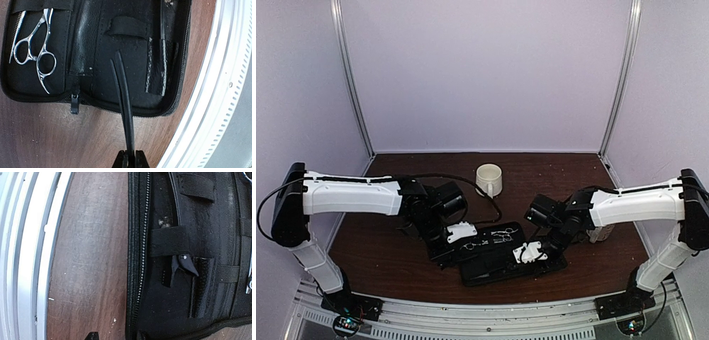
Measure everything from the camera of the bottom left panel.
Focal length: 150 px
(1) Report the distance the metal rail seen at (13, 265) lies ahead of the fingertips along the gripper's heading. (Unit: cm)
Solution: Approximately 6.0 cm.
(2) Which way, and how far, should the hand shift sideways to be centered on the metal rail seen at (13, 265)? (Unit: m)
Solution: Left: 0.115 m.
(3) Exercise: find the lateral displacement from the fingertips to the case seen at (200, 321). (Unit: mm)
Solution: Right: 85 mm.
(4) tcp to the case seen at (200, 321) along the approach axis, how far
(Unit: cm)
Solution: Approximately 2.5 cm.
